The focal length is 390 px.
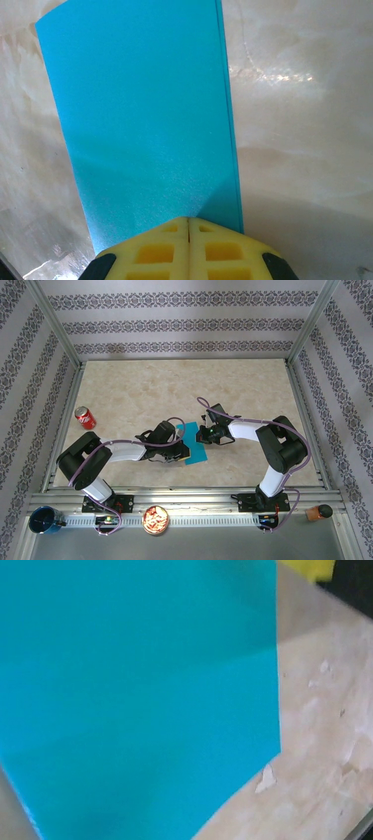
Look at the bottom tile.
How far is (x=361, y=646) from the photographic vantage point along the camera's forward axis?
19.9 centimetres

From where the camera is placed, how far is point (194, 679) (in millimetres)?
115

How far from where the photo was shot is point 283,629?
142 mm

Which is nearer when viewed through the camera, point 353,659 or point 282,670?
point 282,670

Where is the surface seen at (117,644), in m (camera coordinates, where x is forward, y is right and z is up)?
(0.093, -0.016, 0.013)

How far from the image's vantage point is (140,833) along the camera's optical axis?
0.379 ft

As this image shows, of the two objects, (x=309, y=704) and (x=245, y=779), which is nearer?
(x=245, y=779)

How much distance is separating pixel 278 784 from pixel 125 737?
0.314ft

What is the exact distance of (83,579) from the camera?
3.29 inches

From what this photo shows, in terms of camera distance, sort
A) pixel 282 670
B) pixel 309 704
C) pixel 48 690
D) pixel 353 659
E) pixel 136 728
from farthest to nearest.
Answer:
pixel 353 659
pixel 309 704
pixel 282 670
pixel 136 728
pixel 48 690

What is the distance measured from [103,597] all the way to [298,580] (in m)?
0.08

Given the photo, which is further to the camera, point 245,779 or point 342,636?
point 342,636

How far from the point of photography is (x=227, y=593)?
116 millimetres

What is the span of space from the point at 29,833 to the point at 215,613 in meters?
0.07

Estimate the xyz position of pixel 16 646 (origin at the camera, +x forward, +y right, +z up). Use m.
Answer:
(0.077, -0.033, 0.010)

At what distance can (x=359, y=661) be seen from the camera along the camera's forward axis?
0.20 m

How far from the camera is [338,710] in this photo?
0.656ft

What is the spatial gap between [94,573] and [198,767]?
6.9 centimetres

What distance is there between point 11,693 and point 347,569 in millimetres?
73

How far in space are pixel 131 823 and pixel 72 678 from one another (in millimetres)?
48

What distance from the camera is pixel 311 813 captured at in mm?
213

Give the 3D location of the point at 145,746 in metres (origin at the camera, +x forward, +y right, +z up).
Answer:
(0.108, -0.011, -0.013)

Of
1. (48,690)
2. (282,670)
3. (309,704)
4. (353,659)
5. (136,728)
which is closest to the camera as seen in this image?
(48,690)
